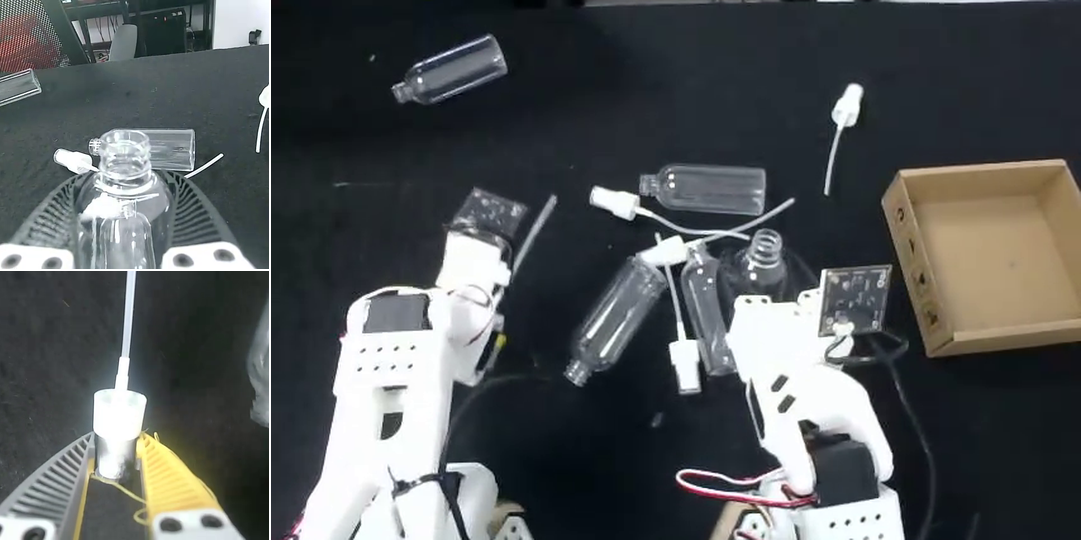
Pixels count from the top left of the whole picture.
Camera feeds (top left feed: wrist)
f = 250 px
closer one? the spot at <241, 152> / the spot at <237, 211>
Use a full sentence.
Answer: Between the spot at <241, 152> and the spot at <237, 211>, the one more in the foreground is the spot at <237, 211>.
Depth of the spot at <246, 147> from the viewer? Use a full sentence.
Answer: Relative to the camera, the spot at <246, 147> sits at a depth of 24.0 cm.
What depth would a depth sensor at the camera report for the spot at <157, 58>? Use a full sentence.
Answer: The camera is separated from the spot at <157, 58> by 36.5 cm.
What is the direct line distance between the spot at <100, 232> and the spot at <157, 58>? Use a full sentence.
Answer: The Euclidean distance from the spot at <100, 232> to the spot at <157, 58> measures 30.7 cm.
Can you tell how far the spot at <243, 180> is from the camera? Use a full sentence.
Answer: Relative to the camera, the spot at <243, 180> sits at a depth of 22.0 cm.
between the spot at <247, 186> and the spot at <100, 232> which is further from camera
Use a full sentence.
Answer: Of the pair the spot at <247, 186> and the spot at <100, 232>, the one farther out is the spot at <247, 186>.
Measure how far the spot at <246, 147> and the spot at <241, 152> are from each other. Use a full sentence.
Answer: A straight line from the spot at <246, 147> to the spot at <241, 152> would be 0.7 cm long.
